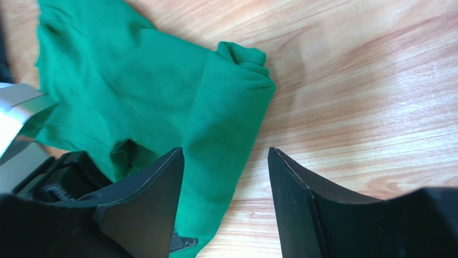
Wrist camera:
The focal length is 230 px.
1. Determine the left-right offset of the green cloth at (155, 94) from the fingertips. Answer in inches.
left 2.5
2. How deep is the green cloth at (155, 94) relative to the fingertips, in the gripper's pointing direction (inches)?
2.9
